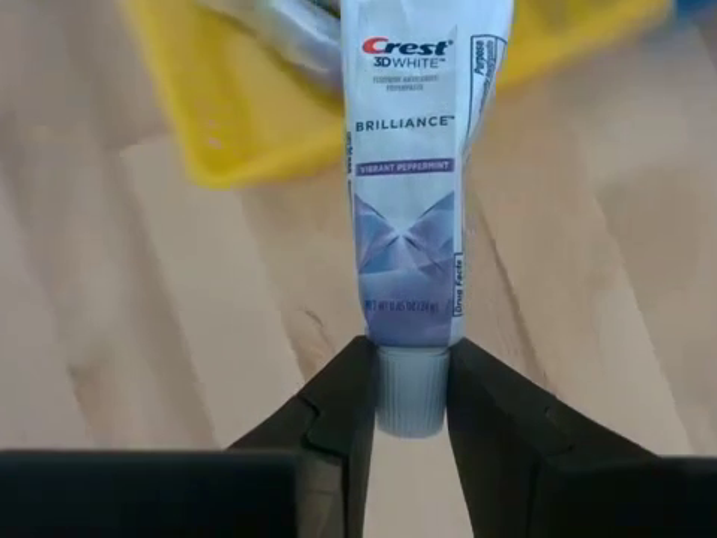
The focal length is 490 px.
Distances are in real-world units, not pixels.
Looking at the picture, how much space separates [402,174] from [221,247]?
13.3cm

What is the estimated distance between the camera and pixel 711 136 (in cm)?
19.4

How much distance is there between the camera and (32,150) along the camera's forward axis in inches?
8.23

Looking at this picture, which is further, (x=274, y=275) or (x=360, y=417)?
(x=274, y=275)

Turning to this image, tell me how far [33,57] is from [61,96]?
2.1 cm

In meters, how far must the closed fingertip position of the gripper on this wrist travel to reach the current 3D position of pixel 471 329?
0.09

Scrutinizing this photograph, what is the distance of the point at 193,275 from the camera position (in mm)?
203

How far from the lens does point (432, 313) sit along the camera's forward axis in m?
0.09

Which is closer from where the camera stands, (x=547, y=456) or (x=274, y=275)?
(x=547, y=456)

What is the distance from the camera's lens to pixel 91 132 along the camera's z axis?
0.21 meters

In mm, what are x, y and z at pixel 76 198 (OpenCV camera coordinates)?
(-119, -30, 207)

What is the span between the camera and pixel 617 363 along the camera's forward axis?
0.632 ft

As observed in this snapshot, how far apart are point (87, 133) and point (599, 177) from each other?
0.21 metres

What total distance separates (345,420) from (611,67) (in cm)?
19.8

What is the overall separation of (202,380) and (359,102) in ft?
0.50

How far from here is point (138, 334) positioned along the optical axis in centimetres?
20.4

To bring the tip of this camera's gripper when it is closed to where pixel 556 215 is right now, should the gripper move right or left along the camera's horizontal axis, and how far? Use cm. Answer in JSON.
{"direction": "right", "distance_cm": 6.8}

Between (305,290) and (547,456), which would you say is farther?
(305,290)

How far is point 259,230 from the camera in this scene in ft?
0.66

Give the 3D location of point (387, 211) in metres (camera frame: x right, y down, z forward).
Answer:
(0.005, -0.010, 0.088)

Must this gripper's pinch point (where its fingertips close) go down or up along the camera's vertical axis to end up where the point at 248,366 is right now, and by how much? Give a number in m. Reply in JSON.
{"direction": "down", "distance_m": 0.021}

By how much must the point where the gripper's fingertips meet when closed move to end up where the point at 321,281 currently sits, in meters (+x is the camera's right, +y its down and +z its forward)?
(-0.028, -0.014, 0.091)

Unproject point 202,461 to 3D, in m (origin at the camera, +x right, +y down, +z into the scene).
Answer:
(-0.011, 0.014, 0.035)

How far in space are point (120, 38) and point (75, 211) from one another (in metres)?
0.08

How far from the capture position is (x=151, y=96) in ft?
0.68
